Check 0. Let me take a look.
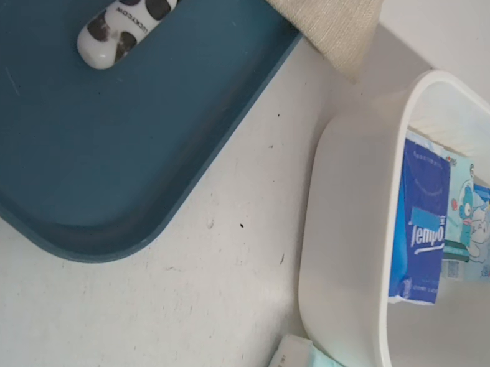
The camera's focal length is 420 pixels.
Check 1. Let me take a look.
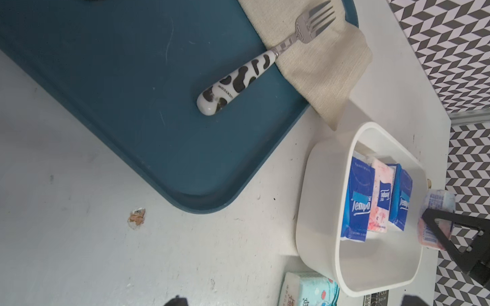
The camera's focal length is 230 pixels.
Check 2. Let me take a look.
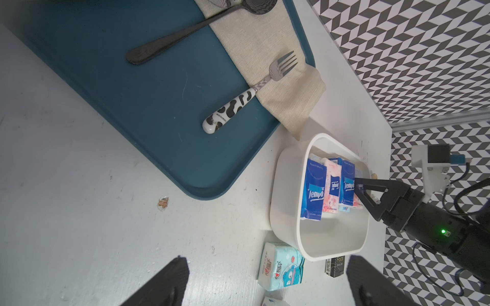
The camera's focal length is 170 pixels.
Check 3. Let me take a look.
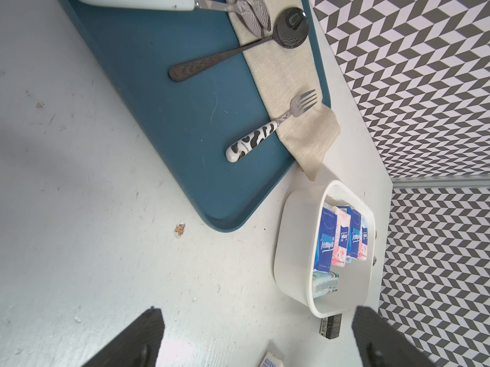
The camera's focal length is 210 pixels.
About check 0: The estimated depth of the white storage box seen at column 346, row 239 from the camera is 21.9 cm.
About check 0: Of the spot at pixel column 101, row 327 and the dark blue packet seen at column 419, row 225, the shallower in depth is the spot at pixel column 101, row 327.
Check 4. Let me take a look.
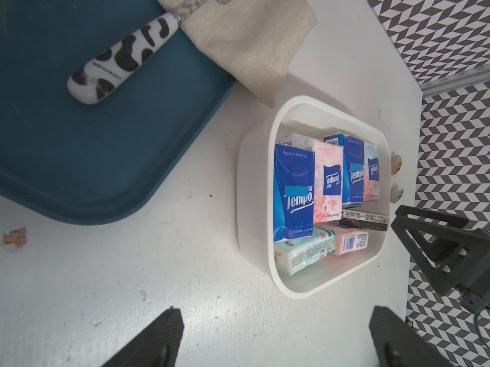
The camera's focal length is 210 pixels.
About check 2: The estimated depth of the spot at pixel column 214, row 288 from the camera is 20.9 cm.
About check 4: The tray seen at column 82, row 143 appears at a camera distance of 13.9 cm.
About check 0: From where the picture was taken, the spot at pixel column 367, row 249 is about 20.7 cm away.
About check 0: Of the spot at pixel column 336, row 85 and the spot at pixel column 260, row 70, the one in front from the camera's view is the spot at pixel column 260, row 70.
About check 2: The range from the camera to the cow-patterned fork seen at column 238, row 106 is 21.2 cm.
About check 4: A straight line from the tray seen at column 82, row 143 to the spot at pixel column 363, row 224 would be 30.1 cm long.
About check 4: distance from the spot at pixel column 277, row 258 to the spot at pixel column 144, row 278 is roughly 11.1 cm
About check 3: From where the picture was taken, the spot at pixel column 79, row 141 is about 14.0 cm away.
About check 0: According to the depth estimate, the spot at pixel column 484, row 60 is 43.9 cm from the camera.
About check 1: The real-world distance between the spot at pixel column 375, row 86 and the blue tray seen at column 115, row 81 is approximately 37.4 cm.
